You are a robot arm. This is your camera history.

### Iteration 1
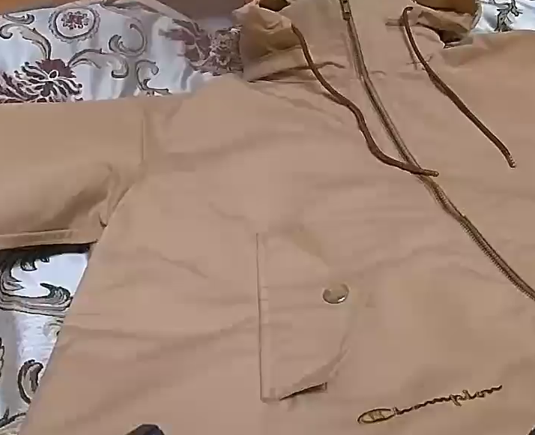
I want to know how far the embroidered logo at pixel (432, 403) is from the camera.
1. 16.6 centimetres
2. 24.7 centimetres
2

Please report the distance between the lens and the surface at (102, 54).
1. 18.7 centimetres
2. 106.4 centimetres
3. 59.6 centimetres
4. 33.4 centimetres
3

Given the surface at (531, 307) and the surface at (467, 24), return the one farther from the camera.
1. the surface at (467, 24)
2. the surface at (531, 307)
1


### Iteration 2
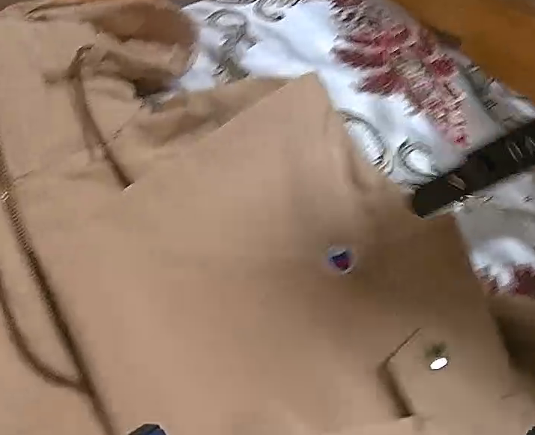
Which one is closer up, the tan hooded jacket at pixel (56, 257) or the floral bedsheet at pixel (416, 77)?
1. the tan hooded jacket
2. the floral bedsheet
1

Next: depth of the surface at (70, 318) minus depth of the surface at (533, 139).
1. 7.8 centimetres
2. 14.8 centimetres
1

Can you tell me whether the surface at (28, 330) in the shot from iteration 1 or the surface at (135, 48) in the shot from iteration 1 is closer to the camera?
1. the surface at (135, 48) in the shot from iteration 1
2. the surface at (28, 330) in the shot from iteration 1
2

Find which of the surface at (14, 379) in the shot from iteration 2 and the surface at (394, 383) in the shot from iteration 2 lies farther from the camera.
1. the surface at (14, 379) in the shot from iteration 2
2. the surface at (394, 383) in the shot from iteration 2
2

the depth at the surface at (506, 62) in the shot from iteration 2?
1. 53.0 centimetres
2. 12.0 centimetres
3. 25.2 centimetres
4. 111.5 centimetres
1

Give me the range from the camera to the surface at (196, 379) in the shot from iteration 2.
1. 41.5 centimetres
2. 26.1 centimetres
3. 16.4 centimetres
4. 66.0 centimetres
2

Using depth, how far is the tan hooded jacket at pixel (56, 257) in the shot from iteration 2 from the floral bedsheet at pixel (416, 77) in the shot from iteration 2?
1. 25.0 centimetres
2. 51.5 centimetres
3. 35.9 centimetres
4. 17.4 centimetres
3

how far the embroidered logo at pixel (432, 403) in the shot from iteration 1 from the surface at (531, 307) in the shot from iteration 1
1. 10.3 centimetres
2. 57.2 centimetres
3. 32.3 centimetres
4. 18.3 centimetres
1

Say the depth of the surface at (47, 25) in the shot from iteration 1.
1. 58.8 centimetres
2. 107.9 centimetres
1

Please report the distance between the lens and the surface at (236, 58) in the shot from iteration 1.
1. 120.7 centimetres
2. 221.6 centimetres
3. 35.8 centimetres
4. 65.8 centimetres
4

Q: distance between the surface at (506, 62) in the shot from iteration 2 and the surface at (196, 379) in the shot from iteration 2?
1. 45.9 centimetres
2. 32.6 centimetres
1

